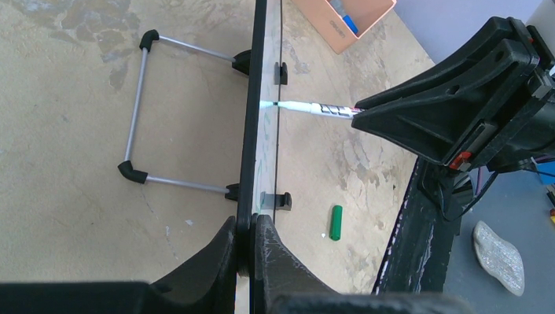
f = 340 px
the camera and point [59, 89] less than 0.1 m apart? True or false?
False
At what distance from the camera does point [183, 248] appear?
0.30 m
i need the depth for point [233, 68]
0.40 m
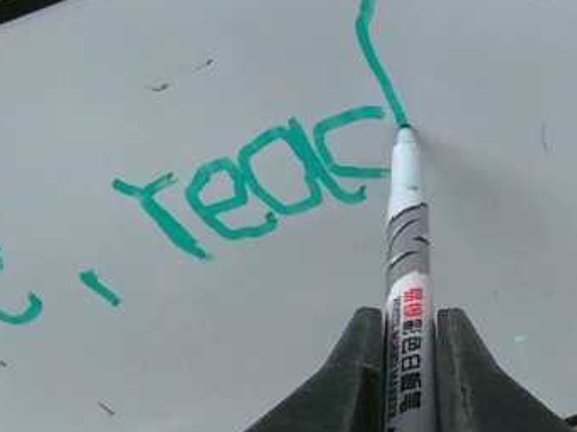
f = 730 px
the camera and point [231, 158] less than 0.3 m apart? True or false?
True
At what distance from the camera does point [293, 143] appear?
0.20 m
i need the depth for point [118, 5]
0.18 m
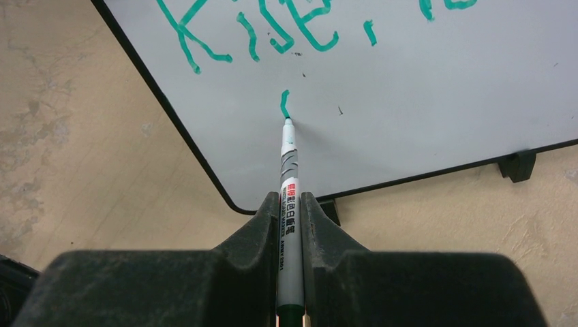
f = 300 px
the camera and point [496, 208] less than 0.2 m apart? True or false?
False
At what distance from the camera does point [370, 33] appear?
0.17 m
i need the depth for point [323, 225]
0.10 m
